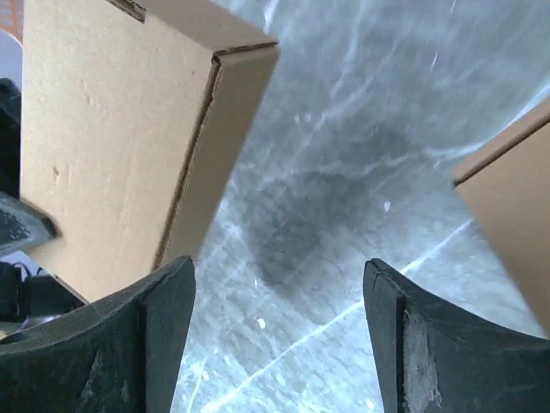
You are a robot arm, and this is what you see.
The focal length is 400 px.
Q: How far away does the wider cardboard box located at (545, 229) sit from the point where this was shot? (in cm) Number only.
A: 10.2
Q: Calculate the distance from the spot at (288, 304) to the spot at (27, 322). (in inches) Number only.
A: 19.0
